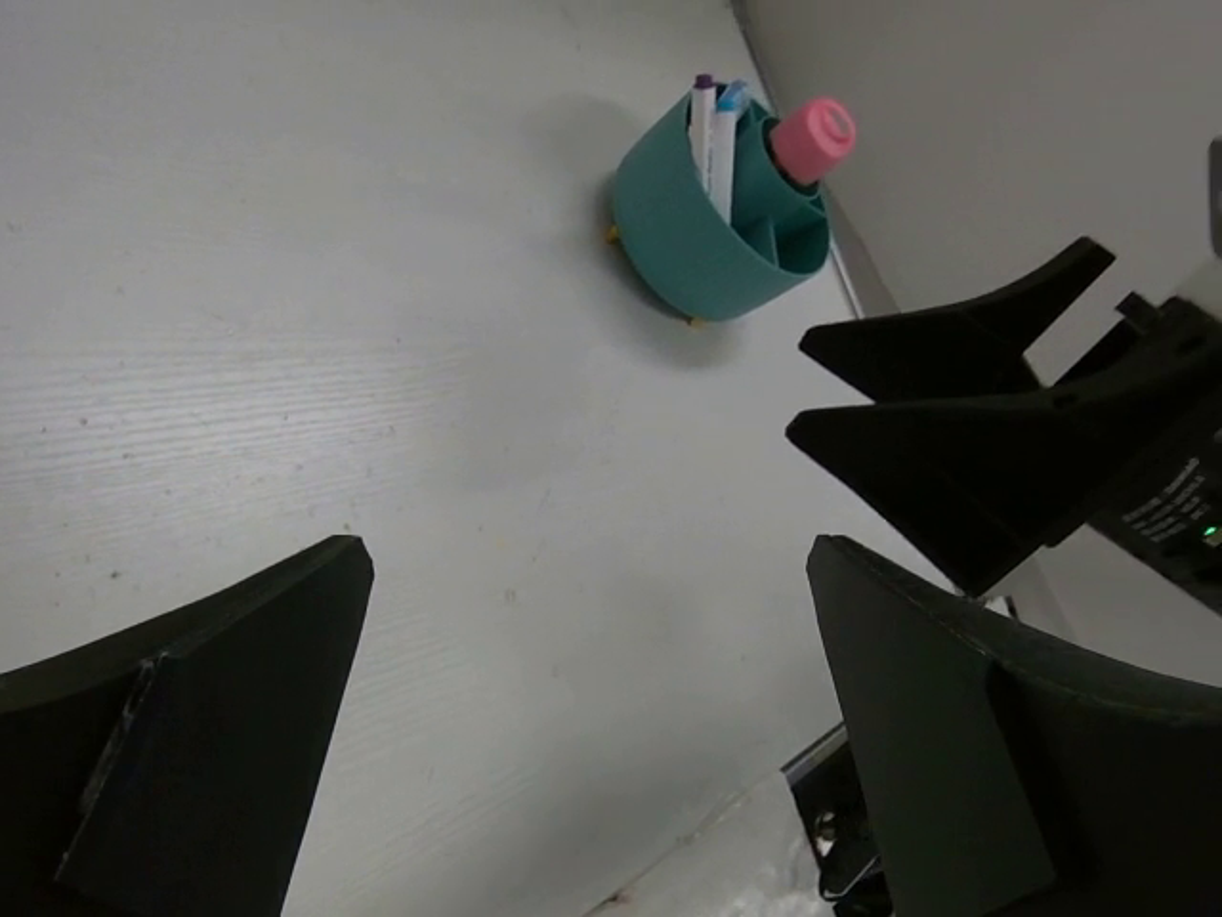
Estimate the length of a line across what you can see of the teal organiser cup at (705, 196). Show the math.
Real size ≈ 13.7 cm
Opposite edges: (658, 121), (770, 299)
Size in the image = √((770 − 658)² + (299 − 121)²) = 210 px
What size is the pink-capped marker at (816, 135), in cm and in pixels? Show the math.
Real size ≈ 5.3 cm
Opposite edges: (781, 168), (846, 109)
Size in the image = √((846 − 781)² + (168 − 109)²) = 88 px
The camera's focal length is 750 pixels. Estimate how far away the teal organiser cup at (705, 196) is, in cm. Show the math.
Distance = focal length × real size / size in the image = 750 × 13.7 / 210 = 48.9 cm
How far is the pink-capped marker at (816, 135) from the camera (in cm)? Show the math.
Distance = focal length × real size / size in the image = 750 × 5.3 / 88 = 45.2 cm
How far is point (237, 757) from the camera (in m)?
0.10
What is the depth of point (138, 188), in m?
0.33
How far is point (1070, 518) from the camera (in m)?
0.22
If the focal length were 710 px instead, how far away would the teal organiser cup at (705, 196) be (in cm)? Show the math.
Distance = focal length × real size / size in the image = 710 × 13.7 / 210 = 46.3 cm
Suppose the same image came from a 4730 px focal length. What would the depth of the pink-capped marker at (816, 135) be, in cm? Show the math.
Distance = focal length × real size / size in the image = 4730 × 5.3 / 88 = 284.9 cm
